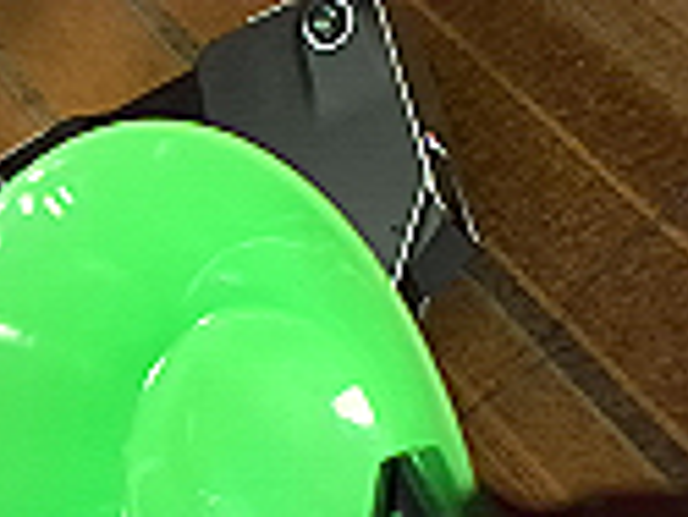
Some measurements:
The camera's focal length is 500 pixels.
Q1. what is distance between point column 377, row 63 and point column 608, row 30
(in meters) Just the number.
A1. 0.363

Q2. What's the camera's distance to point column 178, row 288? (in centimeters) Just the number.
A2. 19.8

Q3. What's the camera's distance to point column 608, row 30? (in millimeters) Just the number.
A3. 660

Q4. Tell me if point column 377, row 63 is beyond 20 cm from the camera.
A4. Yes.

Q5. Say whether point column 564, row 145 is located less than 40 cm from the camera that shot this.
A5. No.

